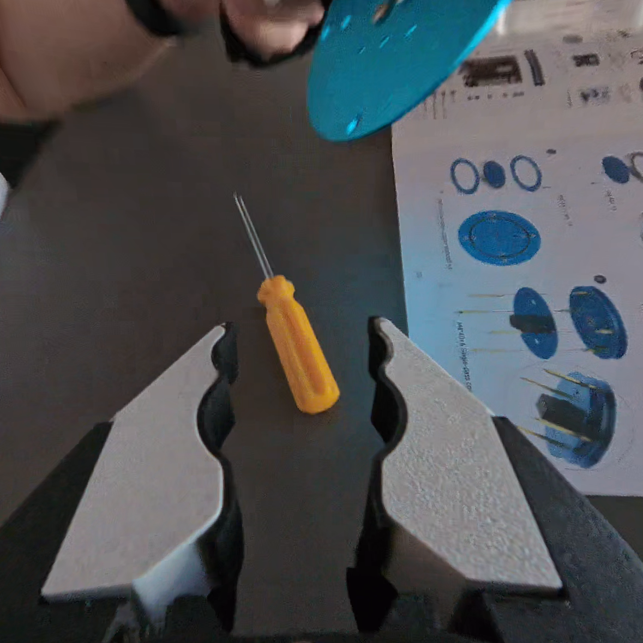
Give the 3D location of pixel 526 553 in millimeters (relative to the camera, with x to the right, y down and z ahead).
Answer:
(31, 36, 64)

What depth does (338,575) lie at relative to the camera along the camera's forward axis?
141mm

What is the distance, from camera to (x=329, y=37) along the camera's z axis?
0.149 m

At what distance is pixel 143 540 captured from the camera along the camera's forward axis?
0.065 meters

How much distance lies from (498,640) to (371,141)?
284 mm

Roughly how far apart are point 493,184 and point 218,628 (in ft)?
0.845

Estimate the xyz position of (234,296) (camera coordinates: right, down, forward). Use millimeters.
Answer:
(-44, -11, 221)

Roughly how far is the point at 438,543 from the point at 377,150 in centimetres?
26.1

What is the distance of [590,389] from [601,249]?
82 mm

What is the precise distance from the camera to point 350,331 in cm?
20.3

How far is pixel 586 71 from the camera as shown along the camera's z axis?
29.4 cm

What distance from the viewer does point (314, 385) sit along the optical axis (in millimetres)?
173

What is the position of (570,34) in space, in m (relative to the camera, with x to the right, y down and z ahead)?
(0.168, -0.192, 0.326)

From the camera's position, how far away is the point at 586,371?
0.599 feet

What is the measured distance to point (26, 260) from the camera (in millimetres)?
247

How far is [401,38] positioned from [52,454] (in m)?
0.189

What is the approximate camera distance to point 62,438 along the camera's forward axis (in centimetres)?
17.7
